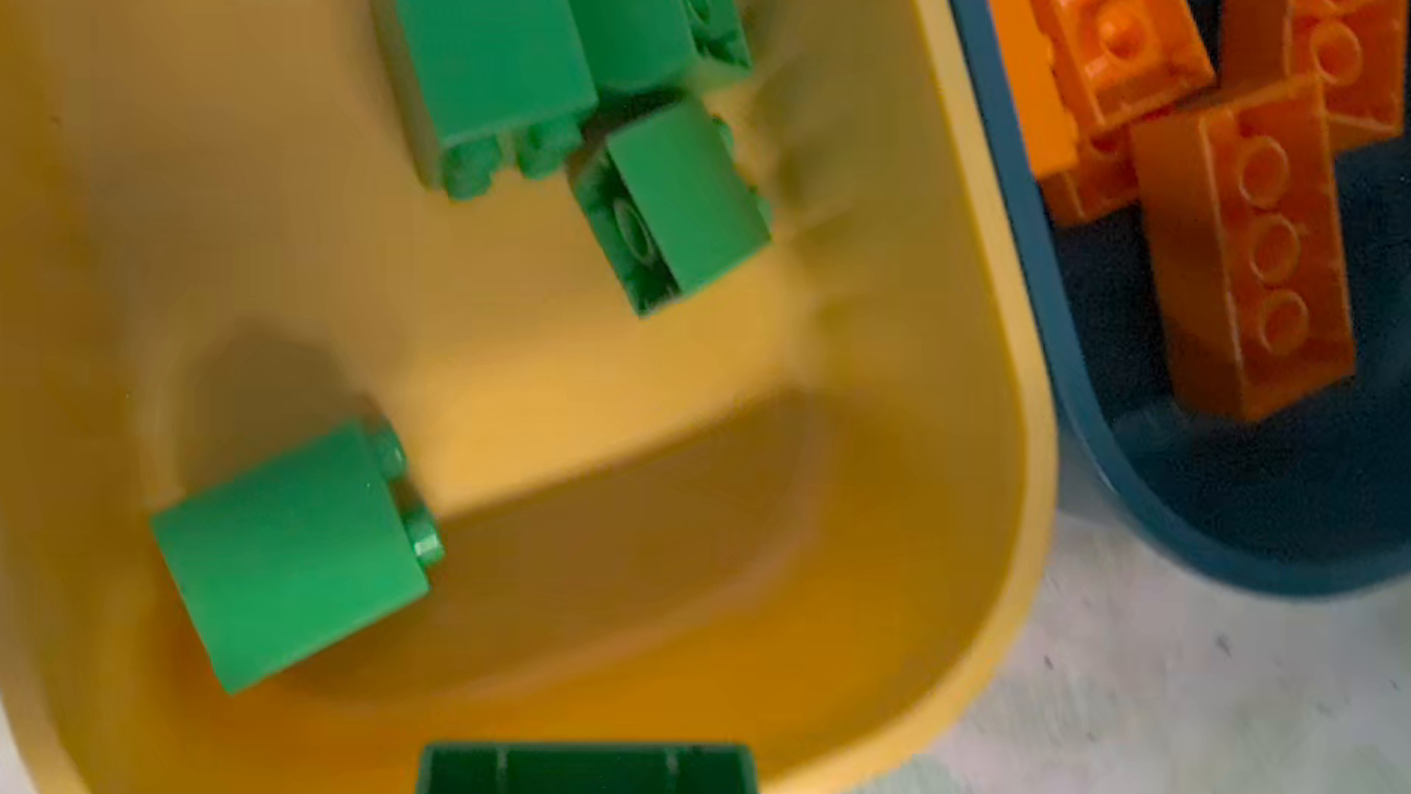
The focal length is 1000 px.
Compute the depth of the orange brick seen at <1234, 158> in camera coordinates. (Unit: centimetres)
Estimated at 20.4 centimetres.
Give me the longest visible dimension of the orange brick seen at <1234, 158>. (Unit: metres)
close to 0.065 metres
